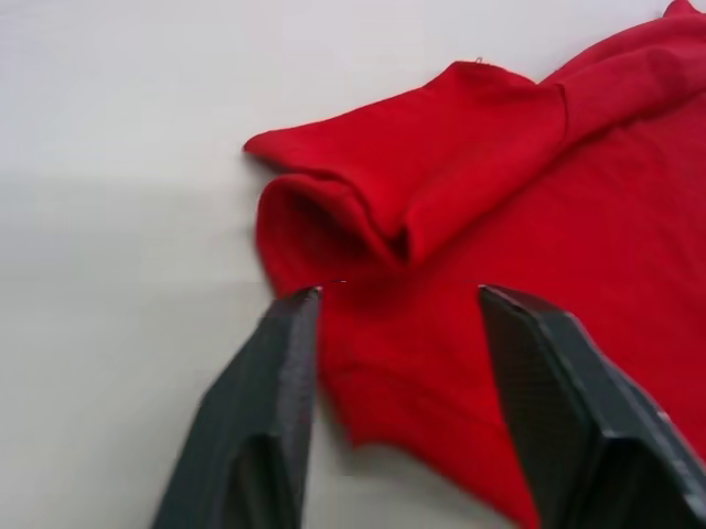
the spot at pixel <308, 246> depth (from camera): 13.7 cm
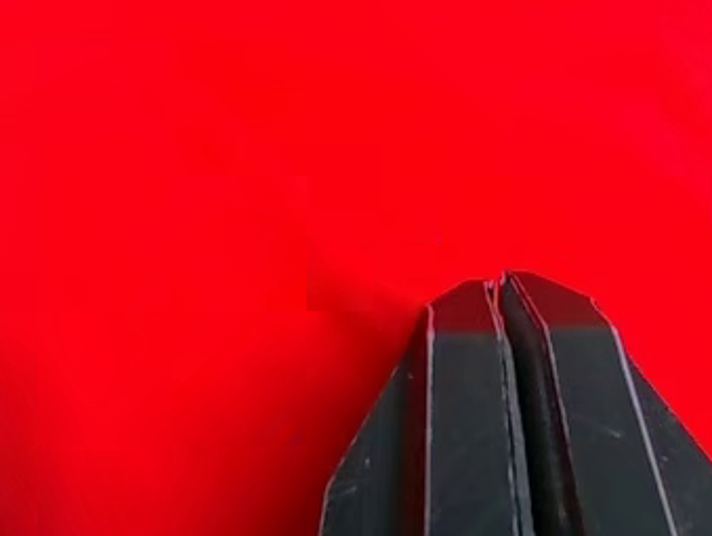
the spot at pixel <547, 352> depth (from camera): 6.9 cm
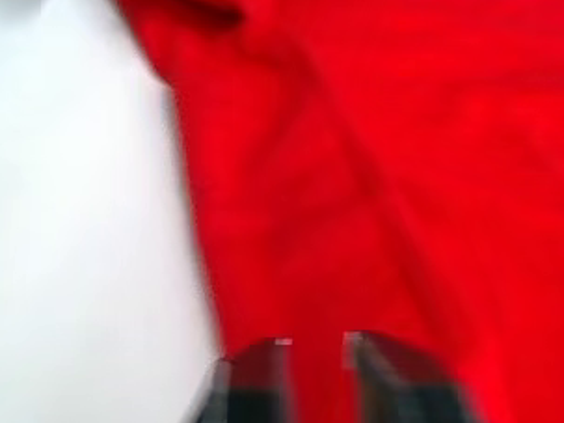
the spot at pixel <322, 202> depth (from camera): 19.8 cm
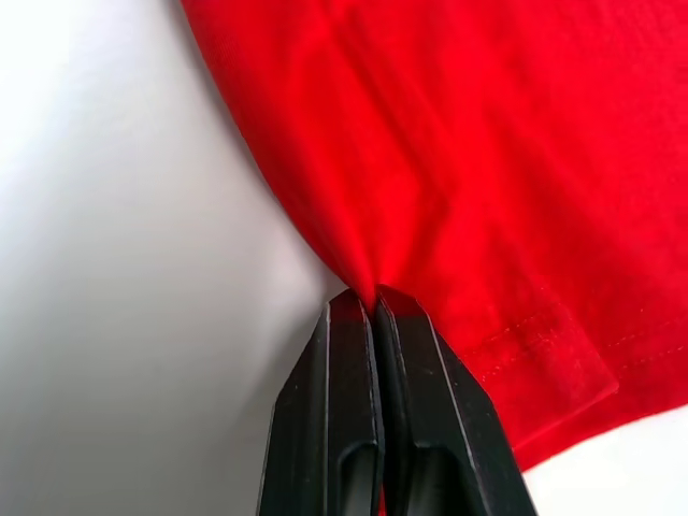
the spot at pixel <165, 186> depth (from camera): 9.5 cm
